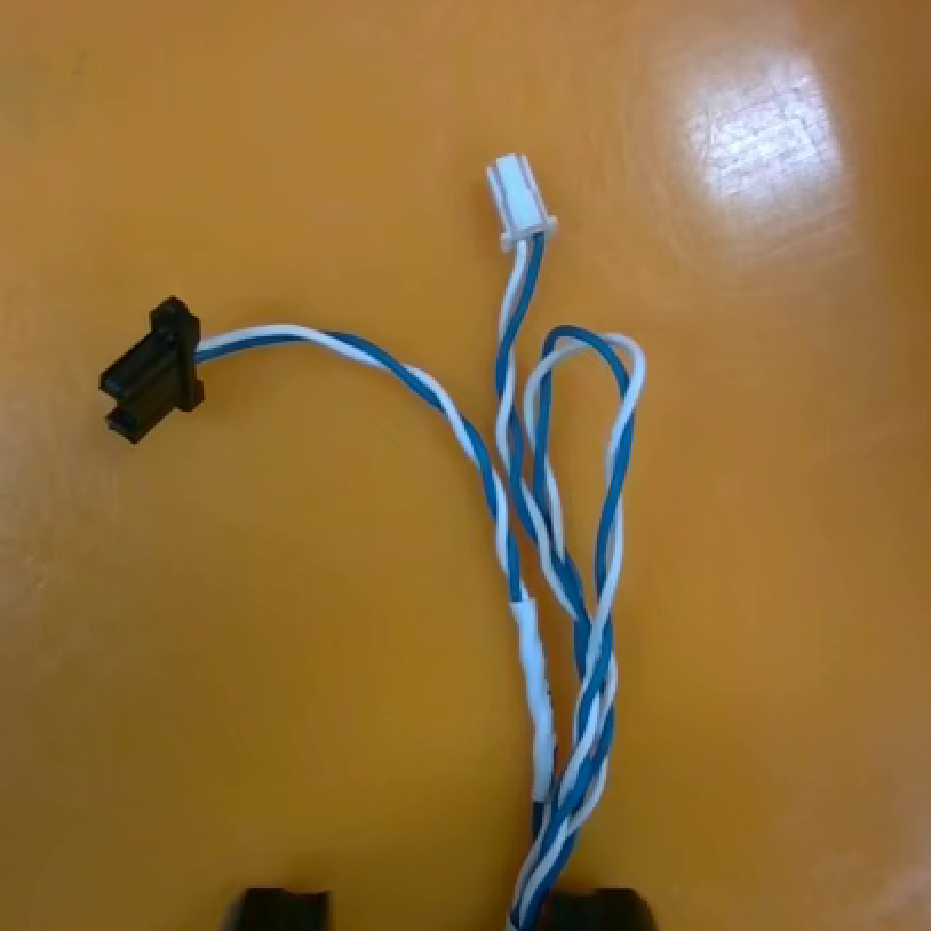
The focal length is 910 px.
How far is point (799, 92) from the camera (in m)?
0.10
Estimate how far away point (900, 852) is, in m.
0.10
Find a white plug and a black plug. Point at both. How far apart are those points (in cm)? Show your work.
White plug: at (511, 186), depth ≈ 9.2 cm
Black plug: at (161, 374), depth ≈ 8.8 cm
Offset in the image plane ≈ 4.0 cm
Depth offset = 9.2 - 8.8 = 0.4 cm
Distance = sqrt(offset in the image plane^2 + depth offset^2) = sqrt(4.0^2 + 0.4^2) = 4.0 cm
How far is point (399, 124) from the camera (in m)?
0.10
